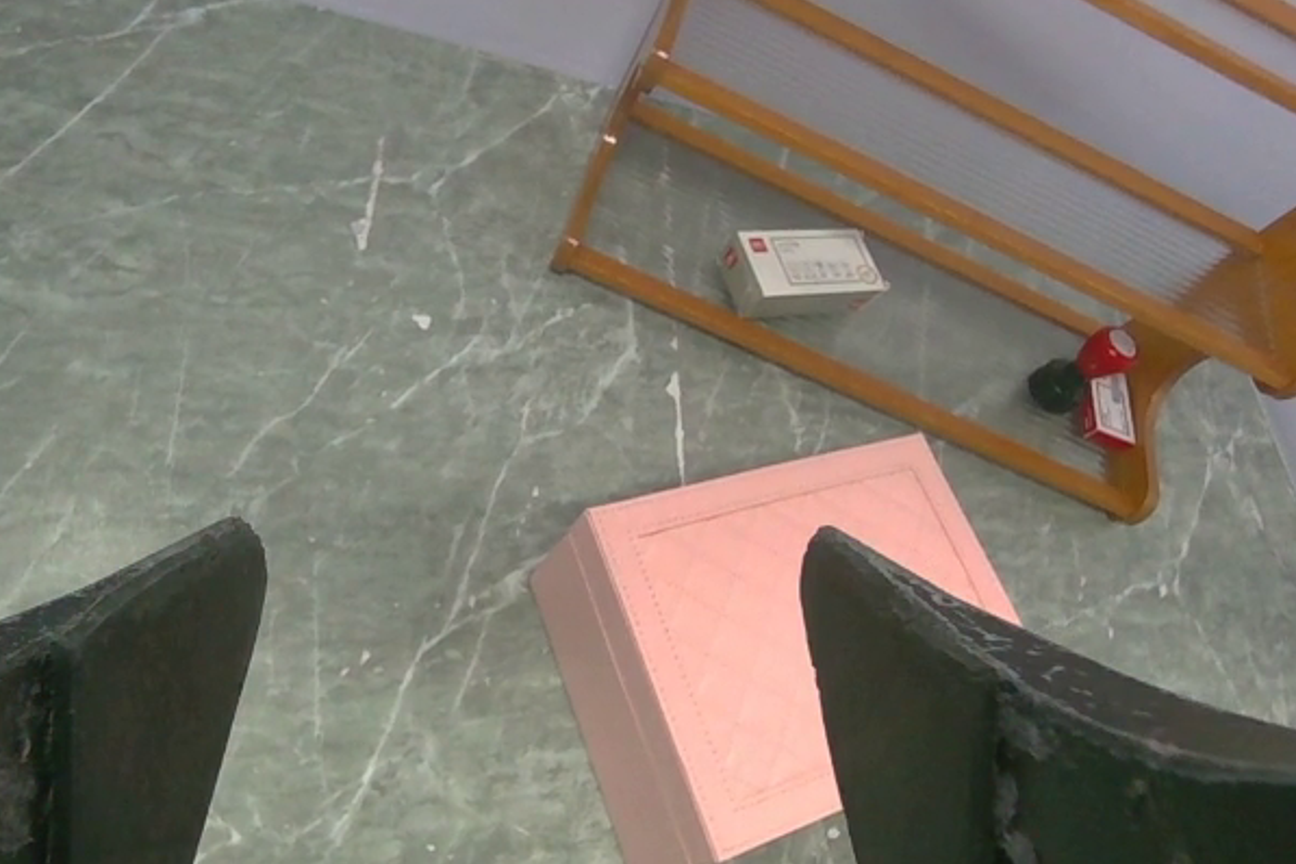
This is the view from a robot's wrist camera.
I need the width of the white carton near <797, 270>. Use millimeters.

Something like 63 mm.

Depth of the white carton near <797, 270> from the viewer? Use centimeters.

Around 67.0 cm.

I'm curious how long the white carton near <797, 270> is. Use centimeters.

close to 11.9 cm

